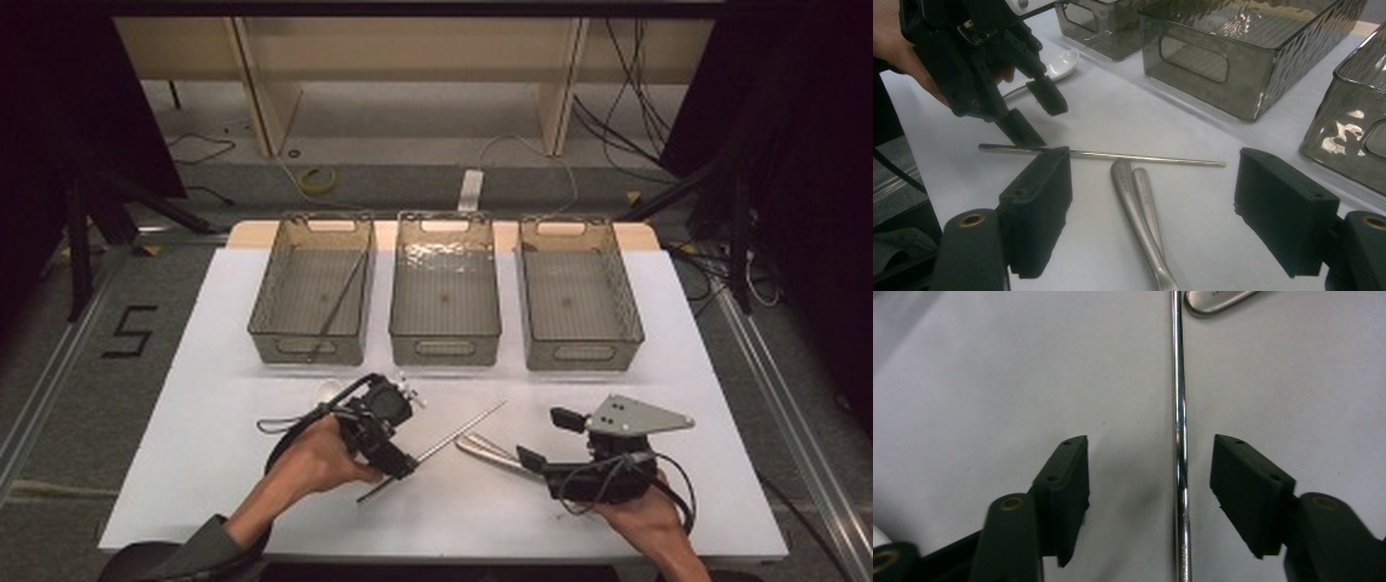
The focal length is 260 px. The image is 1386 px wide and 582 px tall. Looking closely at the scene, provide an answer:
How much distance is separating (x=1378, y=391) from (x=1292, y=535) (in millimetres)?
117

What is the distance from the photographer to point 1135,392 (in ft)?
0.406

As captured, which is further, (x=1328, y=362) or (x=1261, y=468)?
(x=1328, y=362)

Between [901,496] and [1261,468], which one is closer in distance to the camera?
[1261,468]

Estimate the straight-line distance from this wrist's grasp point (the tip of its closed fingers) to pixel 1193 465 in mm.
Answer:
24

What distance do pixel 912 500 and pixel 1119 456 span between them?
0.094 m

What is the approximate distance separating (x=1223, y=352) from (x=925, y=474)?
0.149 m

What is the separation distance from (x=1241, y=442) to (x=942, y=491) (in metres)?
0.127

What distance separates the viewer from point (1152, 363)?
0.125 m

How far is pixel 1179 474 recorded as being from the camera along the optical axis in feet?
0.404

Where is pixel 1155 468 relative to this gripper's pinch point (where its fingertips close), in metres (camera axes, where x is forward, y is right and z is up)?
(0.009, 0.003, -0.007)

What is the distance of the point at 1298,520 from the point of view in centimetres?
6.3

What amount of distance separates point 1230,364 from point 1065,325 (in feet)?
0.265

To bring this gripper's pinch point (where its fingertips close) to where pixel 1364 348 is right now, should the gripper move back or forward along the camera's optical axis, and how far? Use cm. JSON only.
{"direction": "forward", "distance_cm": 1.8}

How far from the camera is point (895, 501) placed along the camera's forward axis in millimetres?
115

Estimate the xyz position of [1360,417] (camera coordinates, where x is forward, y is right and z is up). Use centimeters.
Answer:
(13.0, 11.5, 1.0)

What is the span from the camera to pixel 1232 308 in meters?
0.128

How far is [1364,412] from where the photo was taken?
0.426 ft

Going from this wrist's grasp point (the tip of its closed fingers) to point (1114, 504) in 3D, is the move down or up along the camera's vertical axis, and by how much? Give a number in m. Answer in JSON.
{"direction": "down", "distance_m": 0.023}

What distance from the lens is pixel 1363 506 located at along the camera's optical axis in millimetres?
128

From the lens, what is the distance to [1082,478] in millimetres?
89

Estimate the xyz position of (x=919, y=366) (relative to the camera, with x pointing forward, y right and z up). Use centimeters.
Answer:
(11.8, -9.5, 3.2)

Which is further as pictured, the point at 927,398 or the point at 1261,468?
the point at 927,398

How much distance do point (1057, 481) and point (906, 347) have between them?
0.110 m

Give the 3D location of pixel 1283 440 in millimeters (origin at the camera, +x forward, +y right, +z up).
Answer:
(127, 75, -2)
